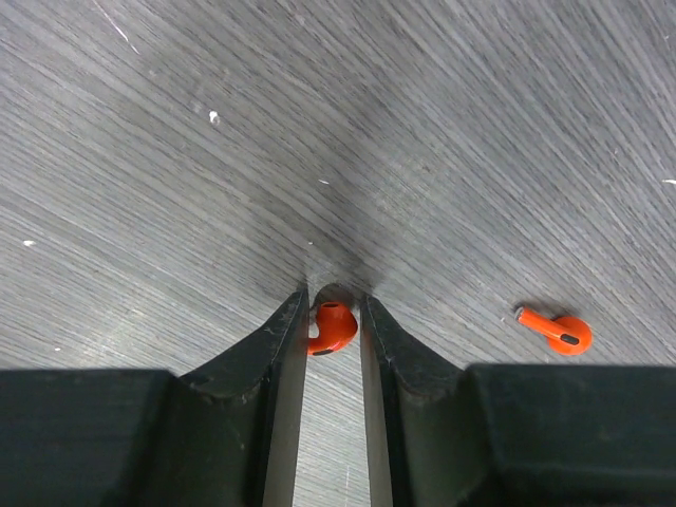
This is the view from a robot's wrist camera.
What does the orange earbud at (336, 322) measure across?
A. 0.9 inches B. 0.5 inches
B.
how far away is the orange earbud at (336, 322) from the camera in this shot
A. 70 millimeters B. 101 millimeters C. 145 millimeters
C.
